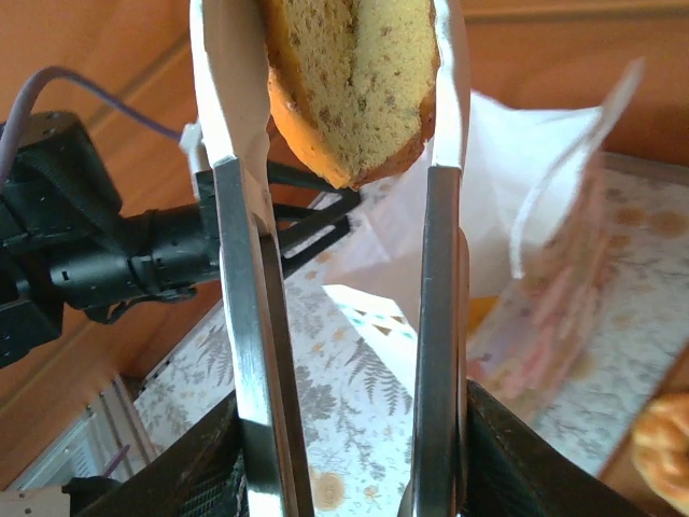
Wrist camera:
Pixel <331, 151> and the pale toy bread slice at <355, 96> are 18 mm apart.
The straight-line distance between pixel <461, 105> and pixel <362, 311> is 203 mm.
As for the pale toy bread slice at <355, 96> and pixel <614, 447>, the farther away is pixel <614, 447>.
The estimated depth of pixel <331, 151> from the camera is 130 mm.
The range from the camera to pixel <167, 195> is 683 mm.
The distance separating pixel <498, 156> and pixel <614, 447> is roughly 286 mm.
